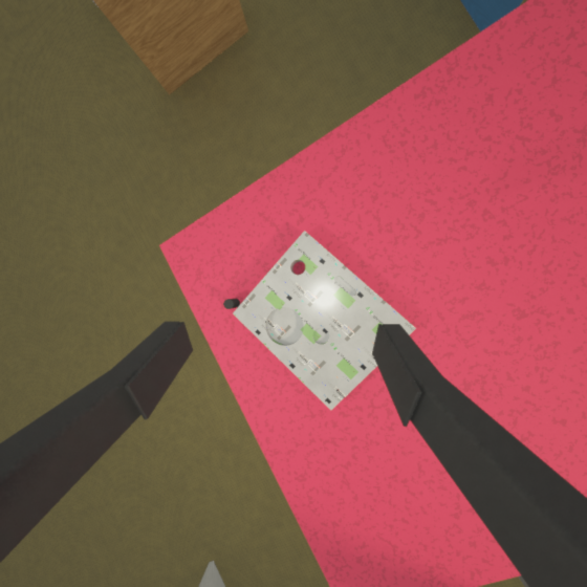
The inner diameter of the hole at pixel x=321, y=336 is 2 cm.
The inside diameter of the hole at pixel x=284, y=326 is 5 cm.
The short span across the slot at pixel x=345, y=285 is 1 cm.
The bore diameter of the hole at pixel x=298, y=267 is 2 cm.
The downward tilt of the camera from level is 81 degrees.
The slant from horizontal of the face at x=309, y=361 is 0 degrees.
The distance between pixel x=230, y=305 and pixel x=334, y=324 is 14 cm.
